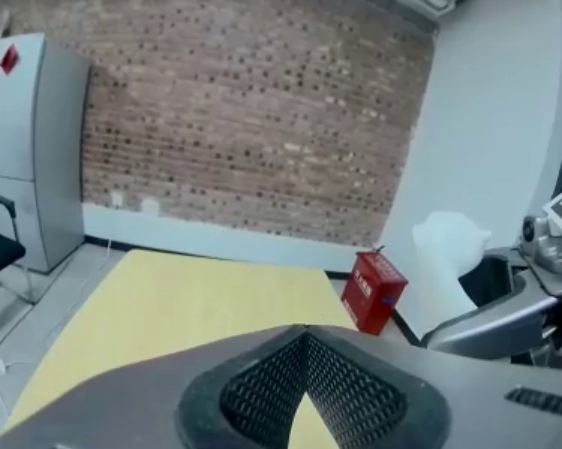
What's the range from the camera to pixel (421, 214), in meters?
1.48 metres

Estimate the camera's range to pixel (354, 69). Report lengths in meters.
1.38 metres

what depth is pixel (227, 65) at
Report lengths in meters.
1.31 metres

